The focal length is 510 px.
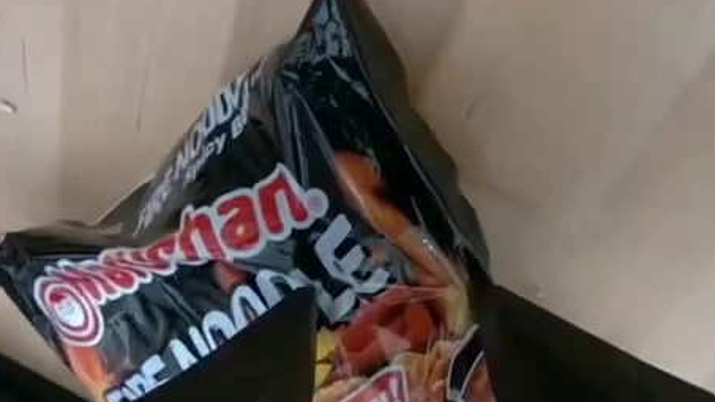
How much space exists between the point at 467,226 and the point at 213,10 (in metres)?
0.072

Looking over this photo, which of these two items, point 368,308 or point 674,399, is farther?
point 368,308

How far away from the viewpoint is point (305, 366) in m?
0.088

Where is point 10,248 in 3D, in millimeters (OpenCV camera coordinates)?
(-85, 12, 124)

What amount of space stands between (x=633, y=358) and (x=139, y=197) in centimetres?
11.6

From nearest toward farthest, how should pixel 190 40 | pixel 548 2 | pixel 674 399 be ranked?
pixel 674 399
pixel 548 2
pixel 190 40

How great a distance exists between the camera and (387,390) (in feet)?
0.346

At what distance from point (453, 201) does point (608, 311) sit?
47mm

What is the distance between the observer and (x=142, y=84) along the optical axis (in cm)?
12.7

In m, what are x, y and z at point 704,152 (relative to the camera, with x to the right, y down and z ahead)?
(0.065, -0.009, 0.096)

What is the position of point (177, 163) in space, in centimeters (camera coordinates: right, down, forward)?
(-4.2, -0.9, 12.0)

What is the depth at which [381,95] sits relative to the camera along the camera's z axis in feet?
0.320

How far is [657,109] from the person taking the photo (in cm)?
9.5

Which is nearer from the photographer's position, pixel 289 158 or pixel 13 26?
pixel 289 158

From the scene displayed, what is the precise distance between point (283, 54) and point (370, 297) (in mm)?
52

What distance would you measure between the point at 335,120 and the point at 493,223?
4.3 centimetres

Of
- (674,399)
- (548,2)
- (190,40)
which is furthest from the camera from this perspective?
(190,40)

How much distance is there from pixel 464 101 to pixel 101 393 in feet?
0.351

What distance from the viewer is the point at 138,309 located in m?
0.115

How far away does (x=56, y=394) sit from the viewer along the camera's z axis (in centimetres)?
20.6

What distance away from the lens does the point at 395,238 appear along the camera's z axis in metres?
0.100

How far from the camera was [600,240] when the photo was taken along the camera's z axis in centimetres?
10.9
